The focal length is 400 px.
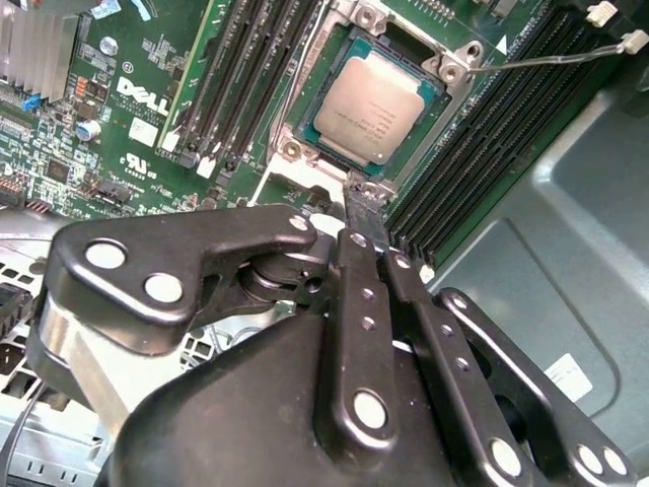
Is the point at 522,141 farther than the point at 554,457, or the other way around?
the point at 522,141

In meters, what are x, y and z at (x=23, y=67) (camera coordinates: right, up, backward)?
(-0.137, 0.079, -0.181)

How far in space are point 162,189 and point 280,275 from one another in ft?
0.48

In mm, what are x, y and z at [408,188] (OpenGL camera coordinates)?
(46, 29, -220)

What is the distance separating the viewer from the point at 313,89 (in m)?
0.19

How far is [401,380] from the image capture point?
0.276 feet

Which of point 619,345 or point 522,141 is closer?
point 619,345

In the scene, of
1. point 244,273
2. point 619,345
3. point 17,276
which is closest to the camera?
point 244,273

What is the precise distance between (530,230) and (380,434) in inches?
6.56

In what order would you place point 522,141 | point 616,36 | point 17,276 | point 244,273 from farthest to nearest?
point 17,276 > point 522,141 > point 616,36 > point 244,273

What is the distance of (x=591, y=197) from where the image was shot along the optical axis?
175mm

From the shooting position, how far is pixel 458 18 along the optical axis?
0.579ft

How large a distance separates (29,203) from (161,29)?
12.9 cm

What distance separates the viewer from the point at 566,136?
203 millimetres

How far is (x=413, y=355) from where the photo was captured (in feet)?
0.31

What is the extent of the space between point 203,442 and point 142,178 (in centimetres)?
19.9

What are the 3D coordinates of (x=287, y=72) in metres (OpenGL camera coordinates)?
(-0.017, 0.080, -0.190)

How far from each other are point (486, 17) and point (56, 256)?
190 millimetres

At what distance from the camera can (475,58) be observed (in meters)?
0.18

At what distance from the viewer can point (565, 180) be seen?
19.5cm

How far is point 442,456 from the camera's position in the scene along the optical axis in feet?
0.23

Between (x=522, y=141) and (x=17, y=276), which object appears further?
(x=17, y=276)

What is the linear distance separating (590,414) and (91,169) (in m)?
0.25
